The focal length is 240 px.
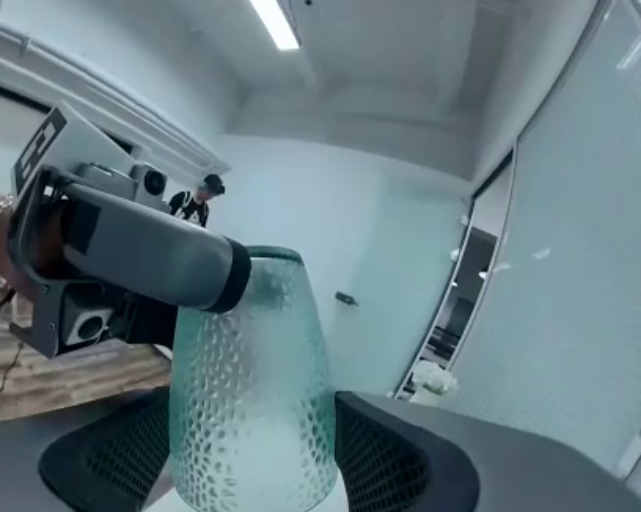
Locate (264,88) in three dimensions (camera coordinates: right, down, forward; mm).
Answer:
(-655, -2404, 2993)

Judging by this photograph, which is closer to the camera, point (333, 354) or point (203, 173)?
point (333, 354)

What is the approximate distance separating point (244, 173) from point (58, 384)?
9.270ft

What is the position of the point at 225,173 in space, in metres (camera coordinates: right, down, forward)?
(-1.198, -1.117, 2.886)

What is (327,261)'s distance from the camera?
96.11 inches

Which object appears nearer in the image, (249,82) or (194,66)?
(194,66)

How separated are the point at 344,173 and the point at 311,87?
1222 millimetres

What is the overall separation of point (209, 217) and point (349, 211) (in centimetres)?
174.3

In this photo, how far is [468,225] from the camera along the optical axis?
86.01 inches

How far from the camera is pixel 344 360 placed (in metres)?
2.256

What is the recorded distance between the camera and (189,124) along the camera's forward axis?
2.436 m

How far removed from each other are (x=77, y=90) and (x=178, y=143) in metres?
1.251

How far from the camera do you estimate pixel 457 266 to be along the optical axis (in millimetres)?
2137

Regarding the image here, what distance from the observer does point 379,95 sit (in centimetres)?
261.8

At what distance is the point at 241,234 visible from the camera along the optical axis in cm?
269.5

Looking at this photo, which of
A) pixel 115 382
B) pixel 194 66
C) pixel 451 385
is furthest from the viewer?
pixel 194 66

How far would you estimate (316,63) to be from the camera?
2446 mm

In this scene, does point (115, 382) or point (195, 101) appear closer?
point (115, 382)

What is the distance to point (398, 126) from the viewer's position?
8.237 feet

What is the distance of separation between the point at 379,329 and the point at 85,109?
351.5 centimetres

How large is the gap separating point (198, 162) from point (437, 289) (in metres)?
3.169

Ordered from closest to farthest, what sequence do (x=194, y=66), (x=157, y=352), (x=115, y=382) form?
(x=115, y=382) < (x=157, y=352) < (x=194, y=66)

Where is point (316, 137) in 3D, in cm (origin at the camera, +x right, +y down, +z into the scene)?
(0.4, -137.4, 268.5)
